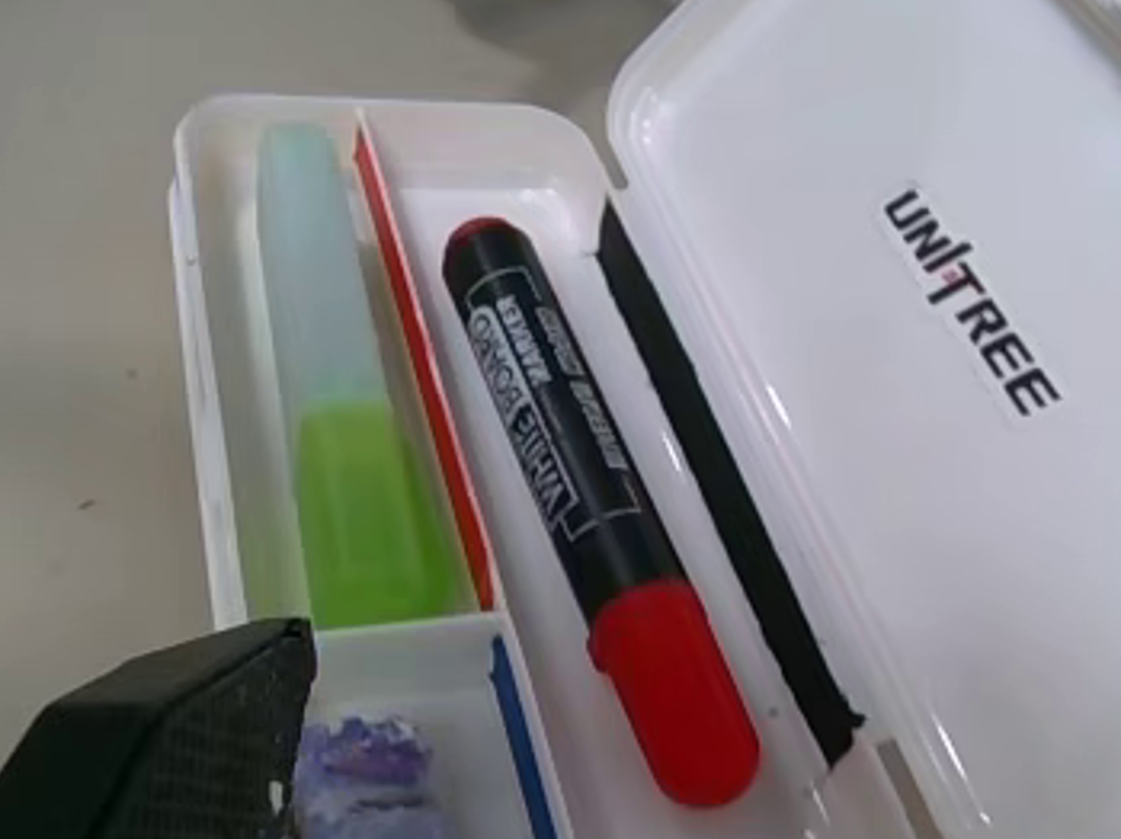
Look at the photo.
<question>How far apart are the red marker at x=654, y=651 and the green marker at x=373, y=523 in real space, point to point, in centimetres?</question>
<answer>4.9 centimetres</answer>
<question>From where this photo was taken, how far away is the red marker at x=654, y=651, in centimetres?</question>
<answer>19.5 centimetres</answer>
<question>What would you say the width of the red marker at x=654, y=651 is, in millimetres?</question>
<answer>17 millimetres</answer>
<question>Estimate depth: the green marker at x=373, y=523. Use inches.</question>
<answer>7.9 inches</answer>
